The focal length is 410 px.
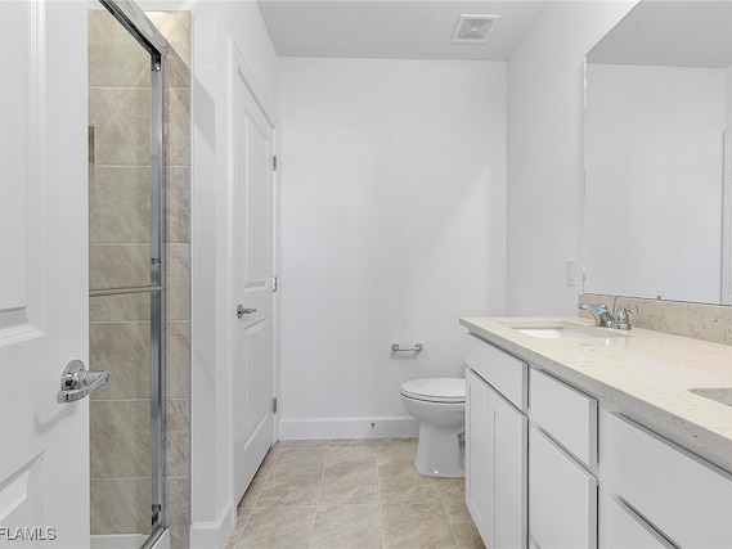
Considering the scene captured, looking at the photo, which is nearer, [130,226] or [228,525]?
[130,226]

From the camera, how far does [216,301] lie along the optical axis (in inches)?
61.8

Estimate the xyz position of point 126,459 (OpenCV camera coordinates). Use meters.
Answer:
(-0.78, 0.60, 1.36)

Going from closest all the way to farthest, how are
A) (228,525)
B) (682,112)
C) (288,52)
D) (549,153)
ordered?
(682,112), (228,525), (549,153), (288,52)

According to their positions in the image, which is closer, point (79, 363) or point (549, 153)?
point (79, 363)

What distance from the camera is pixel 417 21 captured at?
222 centimetres

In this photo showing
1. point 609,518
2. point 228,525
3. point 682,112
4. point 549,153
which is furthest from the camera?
point 549,153

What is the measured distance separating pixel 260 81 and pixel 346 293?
131 centimetres

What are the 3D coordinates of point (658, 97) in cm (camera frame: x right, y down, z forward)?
(97, -59, 133)

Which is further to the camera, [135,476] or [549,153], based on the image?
[549,153]

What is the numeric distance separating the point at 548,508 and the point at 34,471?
3.36ft

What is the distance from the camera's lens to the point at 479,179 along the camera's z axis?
8.72 feet

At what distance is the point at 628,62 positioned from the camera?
57.9 inches

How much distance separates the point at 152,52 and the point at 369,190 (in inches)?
57.0

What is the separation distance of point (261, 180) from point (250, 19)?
29.7 inches

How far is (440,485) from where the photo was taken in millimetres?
2039

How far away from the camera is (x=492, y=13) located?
7.02 feet

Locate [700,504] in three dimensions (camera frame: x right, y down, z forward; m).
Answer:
(0.44, 0.30, 0.53)

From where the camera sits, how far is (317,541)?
163 centimetres

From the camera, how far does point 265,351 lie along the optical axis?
2313 mm

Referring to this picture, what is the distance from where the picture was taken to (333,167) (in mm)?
2644

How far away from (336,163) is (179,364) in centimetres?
161

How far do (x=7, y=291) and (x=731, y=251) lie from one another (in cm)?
159
